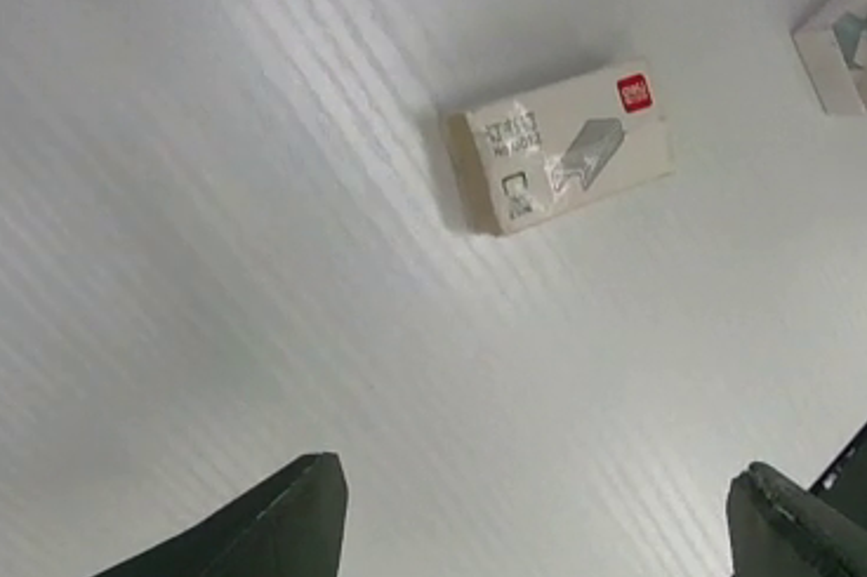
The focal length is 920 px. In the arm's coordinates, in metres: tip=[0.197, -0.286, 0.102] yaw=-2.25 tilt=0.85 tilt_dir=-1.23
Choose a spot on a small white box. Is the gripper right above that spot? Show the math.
Small white box: pixel (564, 144)
Spot straight below the gripper: (352, 393)
Error right in the image ≈ 0.048 m
Error up in the image ≈ 0.058 m
Image right, in the arm's axes = (cos(yaw), sin(yaw)) = (cos(-2.25), sin(-2.25)) = (-0.628, -0.778)
Image up, in the arm's axes = (-sin(yaw), cos(yaw)) = (0.778, -0.628)
Move = error right * image right + error up * image up = 0.048 * (-0.628, -0.778) + 0.058 * (0.778, -0.628) = (0.015, -0.074) m
New position = tip + move = (0.197, -0.286) + (0.015, -0.074) = (0.212, -0.360) m
Distance to move = sqrt(0.015^2 + (-0.074)^2) = 0.076 m
Lined up (within 0.02 m)? 0.076 >= 0.02, so no
